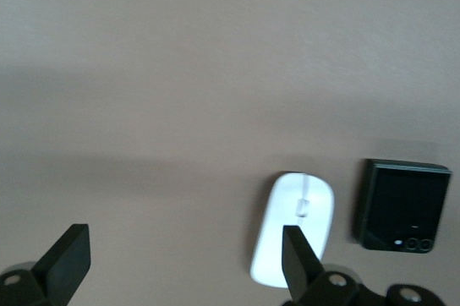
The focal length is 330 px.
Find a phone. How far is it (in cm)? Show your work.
Position in the image: (402, 204)
Edges: (395, 251), (406, 162)
Size in the image = sqrt((406 - 395)**2 + (251 - 162)**2) = 90 px
Real size ~ 8.1 cm
Distance from the camera = focal length * real size / size in the image = 330 * 8.1 / 90 = 29.7 cm
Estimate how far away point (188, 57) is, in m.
0.28
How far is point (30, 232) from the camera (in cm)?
29.8
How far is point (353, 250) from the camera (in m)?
0.31
